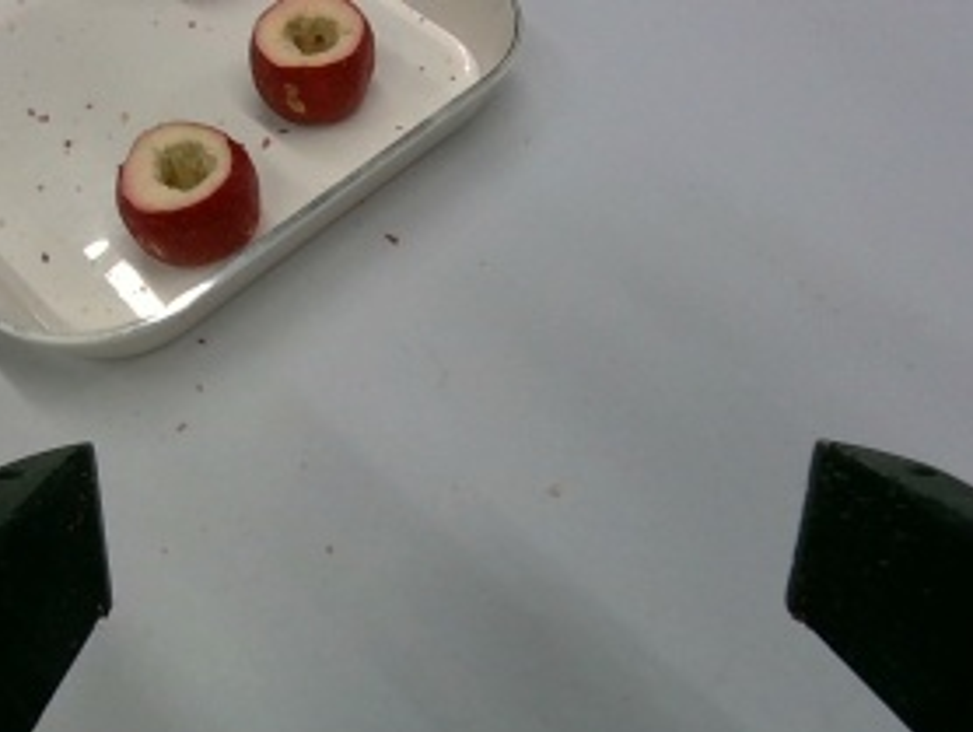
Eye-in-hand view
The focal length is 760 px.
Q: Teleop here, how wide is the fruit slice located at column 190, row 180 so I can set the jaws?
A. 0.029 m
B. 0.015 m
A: A
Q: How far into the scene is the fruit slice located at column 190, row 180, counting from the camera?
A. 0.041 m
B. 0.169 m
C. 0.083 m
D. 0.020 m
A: B
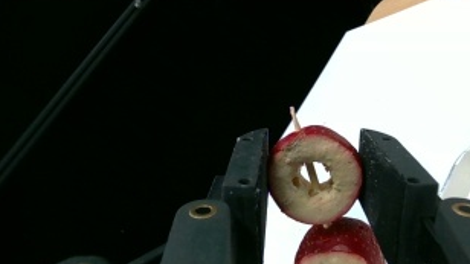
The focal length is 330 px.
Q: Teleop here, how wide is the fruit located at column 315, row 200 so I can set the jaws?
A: 0.024 m
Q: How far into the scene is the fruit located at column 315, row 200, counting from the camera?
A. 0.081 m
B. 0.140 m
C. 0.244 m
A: A
